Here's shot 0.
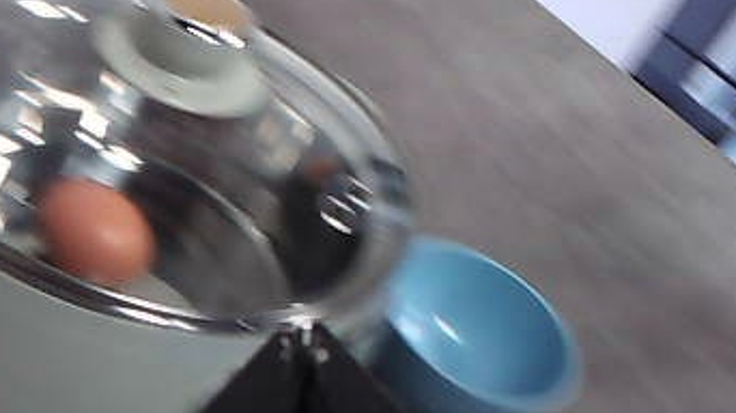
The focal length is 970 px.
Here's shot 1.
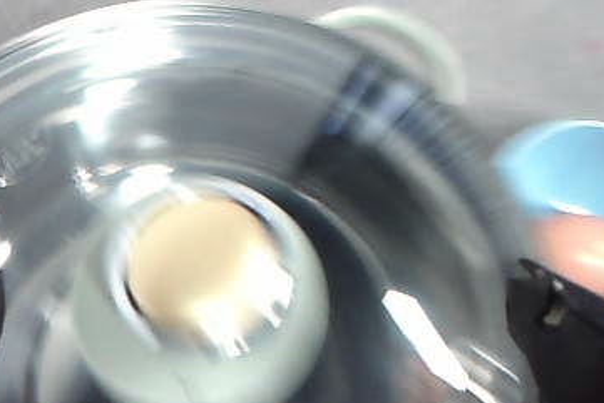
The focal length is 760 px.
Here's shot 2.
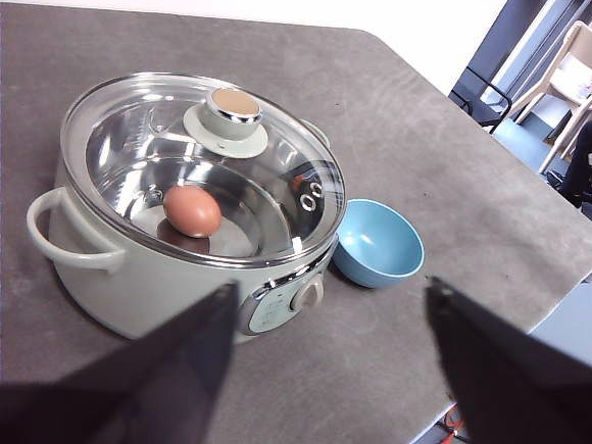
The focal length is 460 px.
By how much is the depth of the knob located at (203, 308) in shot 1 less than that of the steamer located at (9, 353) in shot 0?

13.2cm.

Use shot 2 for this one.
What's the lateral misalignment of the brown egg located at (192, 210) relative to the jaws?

Left 12.6cm.

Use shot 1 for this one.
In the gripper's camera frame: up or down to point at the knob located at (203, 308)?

Down.

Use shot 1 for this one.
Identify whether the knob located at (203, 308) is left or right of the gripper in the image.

Left.

